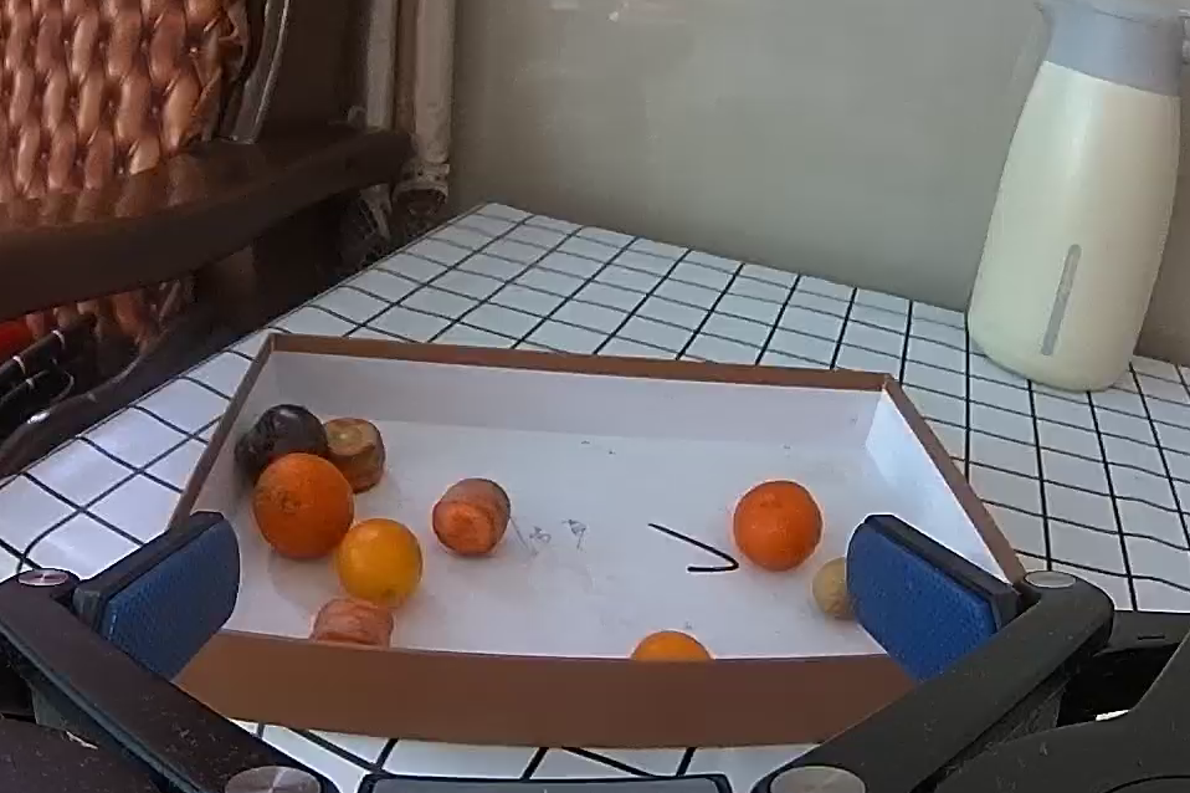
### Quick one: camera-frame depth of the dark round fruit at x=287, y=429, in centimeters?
I'd estimate 39.2 centimeters.

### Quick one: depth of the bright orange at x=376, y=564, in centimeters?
I'd estimate 33.8 centimeters.

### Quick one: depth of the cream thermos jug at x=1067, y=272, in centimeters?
I'd estimate 54.0 centimeters.

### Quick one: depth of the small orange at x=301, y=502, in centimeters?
I'd estimate 35.1 centimeters.

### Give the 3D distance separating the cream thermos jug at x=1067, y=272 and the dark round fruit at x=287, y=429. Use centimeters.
Straight line: 48.2 centimeters.

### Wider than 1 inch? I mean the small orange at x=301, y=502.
Yes.

